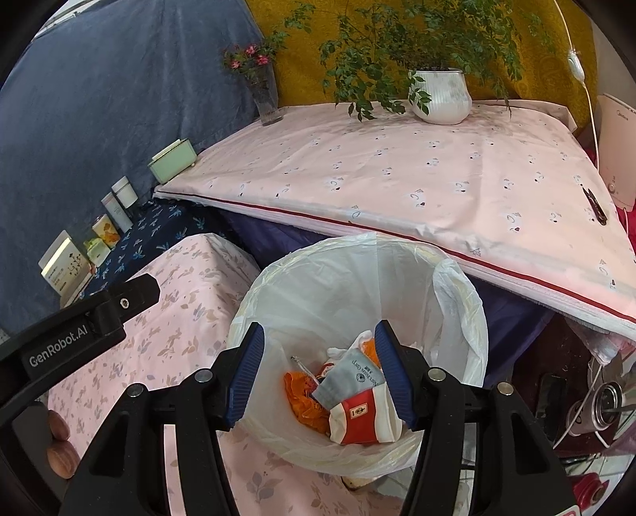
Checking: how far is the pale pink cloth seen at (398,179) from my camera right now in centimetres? 32.7
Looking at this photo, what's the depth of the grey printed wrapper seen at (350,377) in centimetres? 32.0
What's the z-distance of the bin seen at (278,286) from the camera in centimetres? 30.2
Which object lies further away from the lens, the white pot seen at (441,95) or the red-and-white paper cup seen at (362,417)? white pot
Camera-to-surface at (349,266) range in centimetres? 32.1
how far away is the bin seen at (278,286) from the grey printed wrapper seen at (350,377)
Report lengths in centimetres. 16.2
